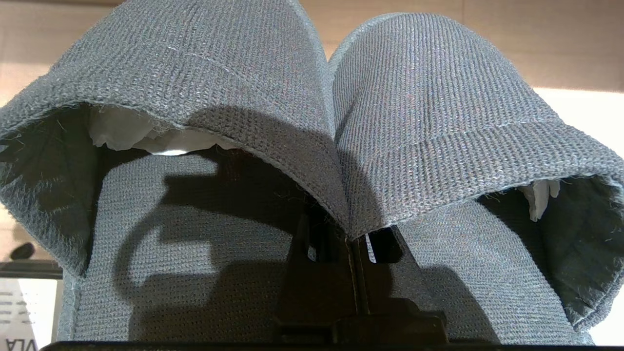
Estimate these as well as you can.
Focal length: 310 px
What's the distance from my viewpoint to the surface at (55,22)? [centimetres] About 60.3 cm.
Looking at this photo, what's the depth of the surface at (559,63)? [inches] About 23.4 in.
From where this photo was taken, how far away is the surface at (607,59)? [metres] About 0.595 m.
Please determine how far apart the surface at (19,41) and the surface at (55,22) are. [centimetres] About 7.7 cm.
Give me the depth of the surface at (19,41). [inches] About 23.6 in.
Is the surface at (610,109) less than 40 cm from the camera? No.
